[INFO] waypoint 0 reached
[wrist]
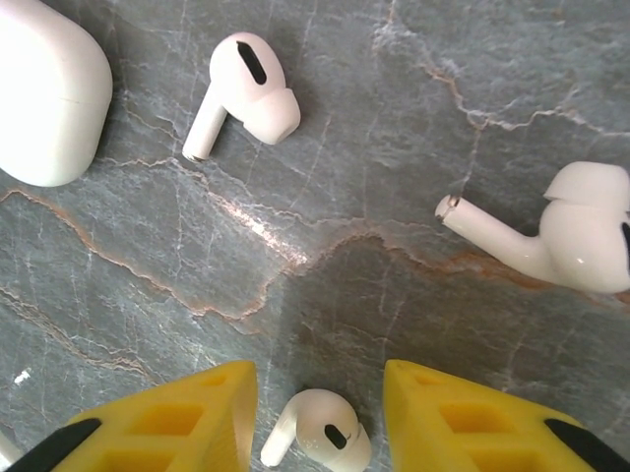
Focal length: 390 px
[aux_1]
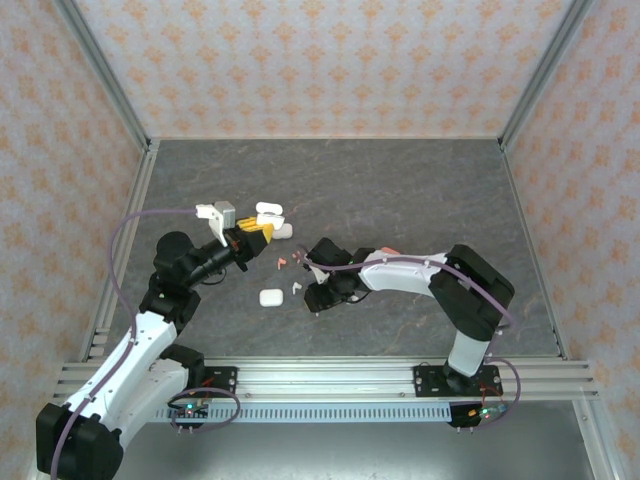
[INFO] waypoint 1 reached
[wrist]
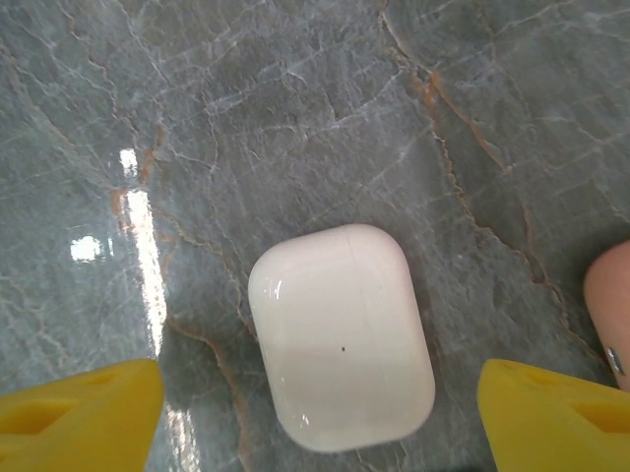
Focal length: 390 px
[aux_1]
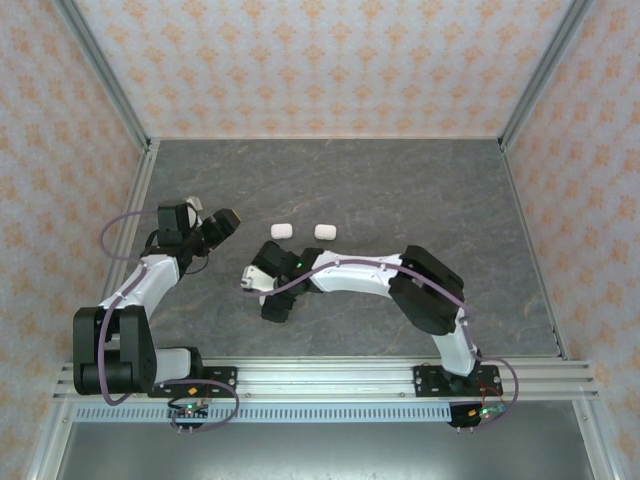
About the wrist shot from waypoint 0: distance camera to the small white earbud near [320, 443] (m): 0.09
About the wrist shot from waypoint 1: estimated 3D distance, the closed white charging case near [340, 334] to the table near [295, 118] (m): 0.07
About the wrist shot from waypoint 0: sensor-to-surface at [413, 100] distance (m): 0.08
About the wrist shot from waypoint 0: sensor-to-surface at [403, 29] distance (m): 0.08
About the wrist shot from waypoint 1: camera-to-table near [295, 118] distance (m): 0.12
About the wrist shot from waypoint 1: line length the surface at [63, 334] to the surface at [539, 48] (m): 0.17
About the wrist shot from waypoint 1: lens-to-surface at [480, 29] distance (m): 0.12
